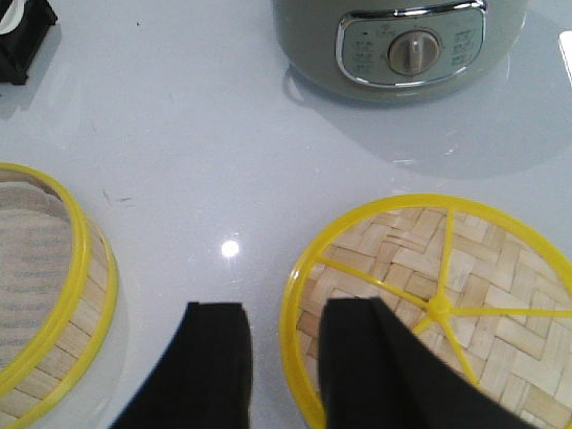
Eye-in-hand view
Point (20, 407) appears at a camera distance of 36 cm.
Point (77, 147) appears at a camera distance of 53 cm.
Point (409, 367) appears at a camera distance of 9 cm.
